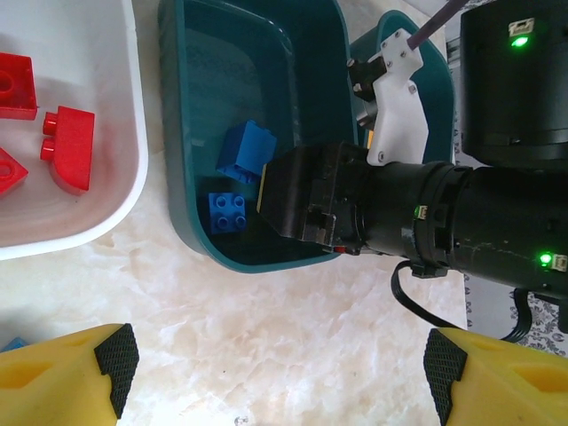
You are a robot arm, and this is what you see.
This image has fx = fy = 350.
Need the left-right offset of the white container seen at 133,177 wrt the fingertips.
1: right 3 inches 2: left 3 inches
2

What distance is the teal tub seen at 182,192 from the robot's fingertips?
1: 13 inches 2: 6 inches 3: 3 inches
2

How far forward must the end effector still travel before its fingertips draw level with the white container seen at 133,177?
1: 3 inches 2: 4 inches
2

